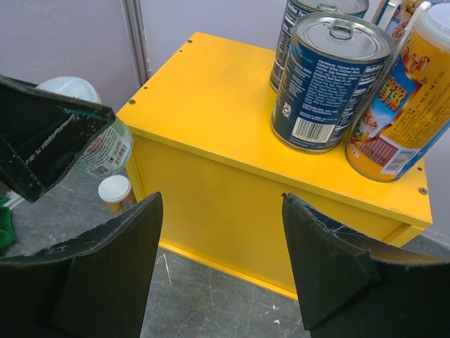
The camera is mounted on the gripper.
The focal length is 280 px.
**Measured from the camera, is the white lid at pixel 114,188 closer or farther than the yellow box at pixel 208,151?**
farther

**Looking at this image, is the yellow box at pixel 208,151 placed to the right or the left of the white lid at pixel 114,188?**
right

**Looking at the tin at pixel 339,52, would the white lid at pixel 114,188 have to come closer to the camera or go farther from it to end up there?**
closer

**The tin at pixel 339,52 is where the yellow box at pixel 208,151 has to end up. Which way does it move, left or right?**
right

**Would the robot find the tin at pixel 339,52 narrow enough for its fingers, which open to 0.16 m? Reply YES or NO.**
YES.

